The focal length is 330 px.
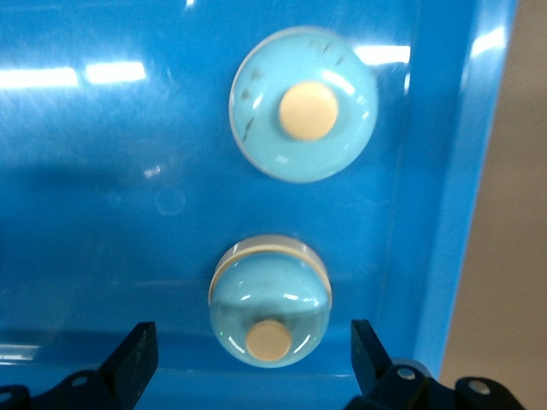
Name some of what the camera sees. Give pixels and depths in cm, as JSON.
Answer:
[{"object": "blue bell", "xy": [270, 303], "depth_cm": 14.1}]

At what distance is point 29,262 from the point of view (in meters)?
0.180

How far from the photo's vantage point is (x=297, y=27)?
14.3 cm

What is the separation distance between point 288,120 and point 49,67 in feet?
0.392

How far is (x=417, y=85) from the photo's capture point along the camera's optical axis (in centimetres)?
14.3

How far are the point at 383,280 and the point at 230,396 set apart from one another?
11.0cm

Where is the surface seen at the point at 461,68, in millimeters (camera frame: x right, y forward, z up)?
(68, 120, 51)

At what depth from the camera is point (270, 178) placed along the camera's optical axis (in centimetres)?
16.2

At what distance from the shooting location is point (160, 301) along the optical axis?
18.5 cm

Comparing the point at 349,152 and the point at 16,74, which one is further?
the point at 16,74

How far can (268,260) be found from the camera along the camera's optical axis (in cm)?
15.1

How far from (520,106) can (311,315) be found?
0.135 metres

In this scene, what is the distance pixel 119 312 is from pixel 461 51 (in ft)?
0.681

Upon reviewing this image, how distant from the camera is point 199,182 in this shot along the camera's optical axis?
6.46 inches

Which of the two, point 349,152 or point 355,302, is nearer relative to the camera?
point 349,152

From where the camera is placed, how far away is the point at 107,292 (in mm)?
184

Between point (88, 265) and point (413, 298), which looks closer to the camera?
point (413, 298)

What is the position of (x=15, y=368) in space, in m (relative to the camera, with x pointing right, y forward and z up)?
(-0.155, 0.196, -0.097)
